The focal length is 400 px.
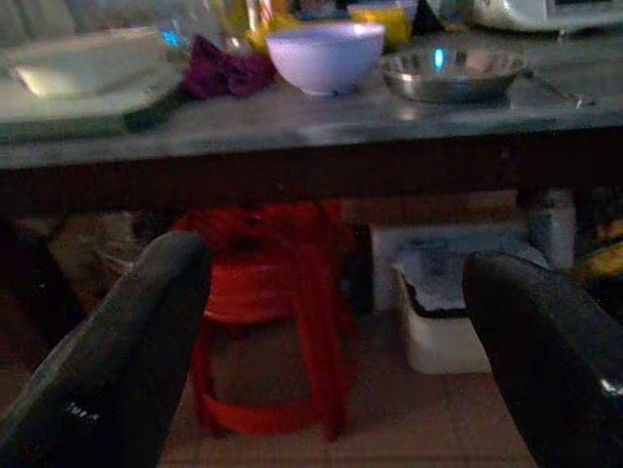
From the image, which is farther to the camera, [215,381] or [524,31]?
[215,381]

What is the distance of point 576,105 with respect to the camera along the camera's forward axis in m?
0.358

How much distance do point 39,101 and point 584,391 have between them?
0.551 m

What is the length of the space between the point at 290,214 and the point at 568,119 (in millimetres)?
440

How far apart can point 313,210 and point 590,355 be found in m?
0.639

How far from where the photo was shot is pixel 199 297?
0.092 meters

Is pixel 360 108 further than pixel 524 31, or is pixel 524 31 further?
pixel 524 31

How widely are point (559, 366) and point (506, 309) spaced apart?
18 millimetres

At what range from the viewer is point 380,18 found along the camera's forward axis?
61.6cm

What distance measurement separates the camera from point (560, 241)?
33.25 inches

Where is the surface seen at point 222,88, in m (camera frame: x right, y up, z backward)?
(-0.117, 0.182, -0.495)

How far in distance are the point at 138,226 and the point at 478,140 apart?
763 mm

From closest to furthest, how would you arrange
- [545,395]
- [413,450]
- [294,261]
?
[545,395], [294,261], [413,450]

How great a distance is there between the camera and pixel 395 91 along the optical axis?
414mm

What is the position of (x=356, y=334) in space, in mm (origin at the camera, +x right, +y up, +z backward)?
(112, -272, -1052)

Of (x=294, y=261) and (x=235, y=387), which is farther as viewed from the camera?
(x=235, y=387)

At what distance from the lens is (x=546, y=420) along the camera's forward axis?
6.9 cm

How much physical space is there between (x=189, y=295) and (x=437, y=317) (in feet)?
2.722

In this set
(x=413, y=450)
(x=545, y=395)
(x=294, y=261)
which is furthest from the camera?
(x=413, y=450)

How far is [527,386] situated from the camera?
7.5 centimetres

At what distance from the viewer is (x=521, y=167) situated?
0.381 m

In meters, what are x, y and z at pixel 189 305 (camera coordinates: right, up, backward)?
(-0.027, -0.016, -0.084)

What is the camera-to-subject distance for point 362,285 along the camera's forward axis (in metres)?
1.085
